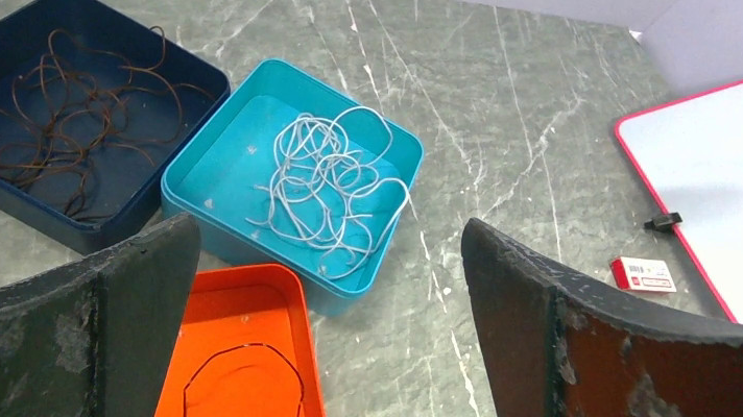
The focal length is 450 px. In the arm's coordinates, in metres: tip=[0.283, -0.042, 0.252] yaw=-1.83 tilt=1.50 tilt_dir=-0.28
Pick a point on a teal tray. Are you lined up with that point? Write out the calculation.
Teal tray: pixel (209, 167)
Going straight down, the gripper lands at: (235, 364)
Offset right in the picture: about -0.049 m
Offset up in the picture: about 0.167 m
Picture right, in the arm's axes = (cos(yaw), sin(yaw)) = (cos(-1.83), sin(-1.83)) = (-0.256, -0.967)
Picture up, in the arm's axes = (-sin(yaw), cos(yaw)) = (0.967, -0.256)
Move = offset right * picture right + offset up * picture up = -0.049 * (-0.256, -0.967) + 0.167 * (0.967, -0.256) = (0.174, 0.005) m
Target = tip + move = (0.283, -0.042) + (0.174, 0.005) = (0.457, -0.037) m
Length of the move = sqrt(0.174^2 + 0.005^2) = 0.174 m
Lined up (within 0.02 m)? 0.174 >= 0.02, so no
